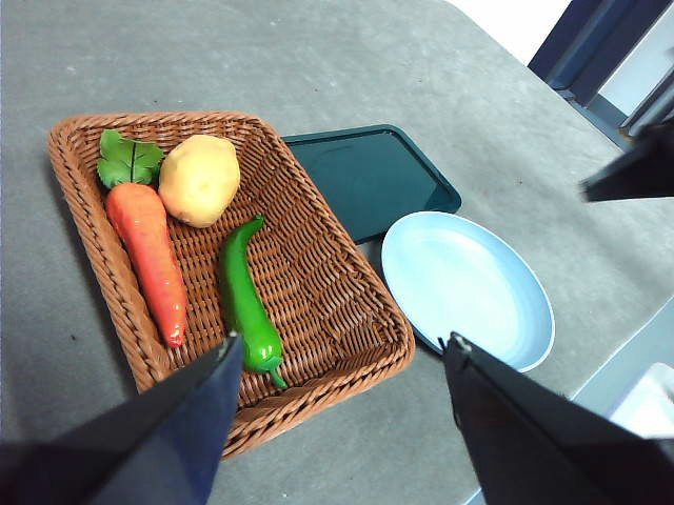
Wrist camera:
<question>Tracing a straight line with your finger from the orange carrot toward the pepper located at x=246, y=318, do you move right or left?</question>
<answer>Right</answer>
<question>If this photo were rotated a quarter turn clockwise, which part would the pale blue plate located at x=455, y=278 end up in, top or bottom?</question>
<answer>Bottom</answer>
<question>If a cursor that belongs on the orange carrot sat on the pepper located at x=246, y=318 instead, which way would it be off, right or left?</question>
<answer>Right</answer>
